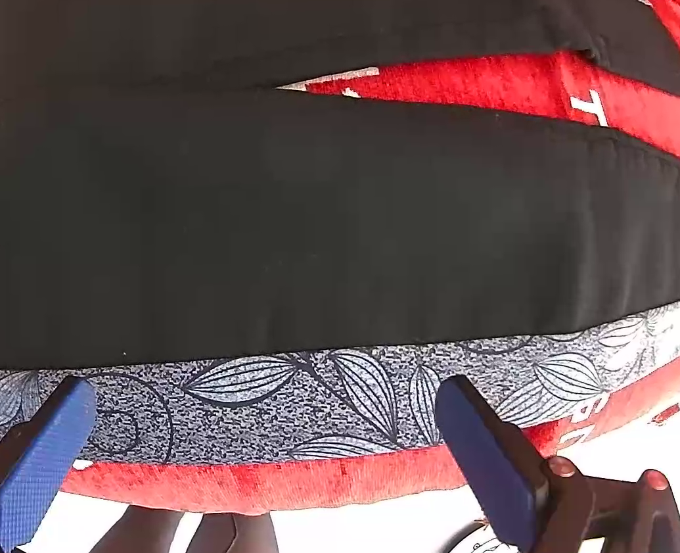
Checking: how far is the grey leaf-print cloth located at (273, 406) from my camera right now (millimetres)?
180 millimeters
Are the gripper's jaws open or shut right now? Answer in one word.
Open
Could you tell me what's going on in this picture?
A gripper with blue pads is held over a black garment or piece of fabric spread on a grey leaf-patterned cloth, with red fabric with white lettering beneath and someone's legs or feet partly visible at the bottom.
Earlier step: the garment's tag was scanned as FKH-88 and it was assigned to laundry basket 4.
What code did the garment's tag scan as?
The tag scanned as FKH-88.
